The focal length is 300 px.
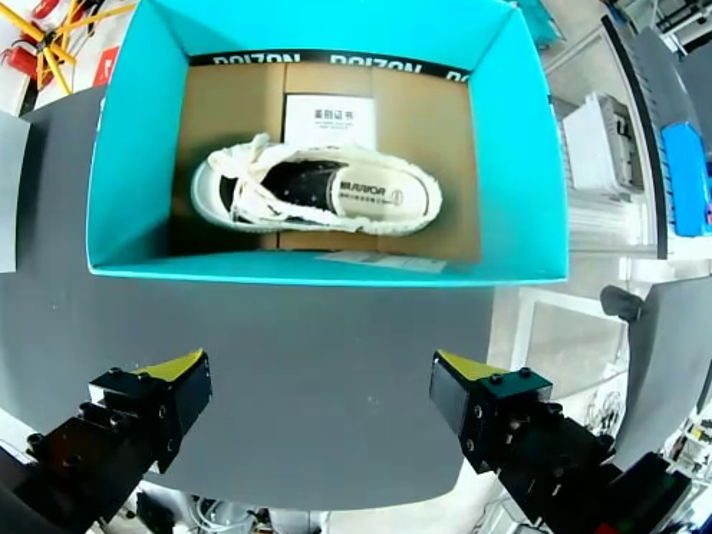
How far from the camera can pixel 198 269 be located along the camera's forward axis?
7.95 inches

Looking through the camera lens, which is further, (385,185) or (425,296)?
(425,296)

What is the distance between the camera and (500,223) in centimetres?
31.9

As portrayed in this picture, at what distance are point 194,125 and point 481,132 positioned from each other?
0.367m

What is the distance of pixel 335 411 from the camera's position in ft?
1.187

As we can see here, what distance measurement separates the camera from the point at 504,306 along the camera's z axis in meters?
0.410

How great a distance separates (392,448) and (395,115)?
448mm

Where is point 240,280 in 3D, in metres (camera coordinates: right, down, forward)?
(-0.073, 0.009, 0.184)

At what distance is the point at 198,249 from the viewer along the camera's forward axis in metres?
0.325

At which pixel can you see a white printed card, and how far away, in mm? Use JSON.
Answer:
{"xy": [336, 119], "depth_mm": 338}

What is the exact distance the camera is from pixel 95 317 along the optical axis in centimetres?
31.4

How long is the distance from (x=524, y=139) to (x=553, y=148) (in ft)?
0.152

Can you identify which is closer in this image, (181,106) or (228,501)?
(181,106)

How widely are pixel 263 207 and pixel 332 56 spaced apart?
22.5cm

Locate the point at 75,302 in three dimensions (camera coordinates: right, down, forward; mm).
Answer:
(-416, 61, 307)

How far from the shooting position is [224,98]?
0.316 metres

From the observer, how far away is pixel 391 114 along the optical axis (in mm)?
343

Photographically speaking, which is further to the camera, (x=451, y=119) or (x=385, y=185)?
(x=451, y=119)
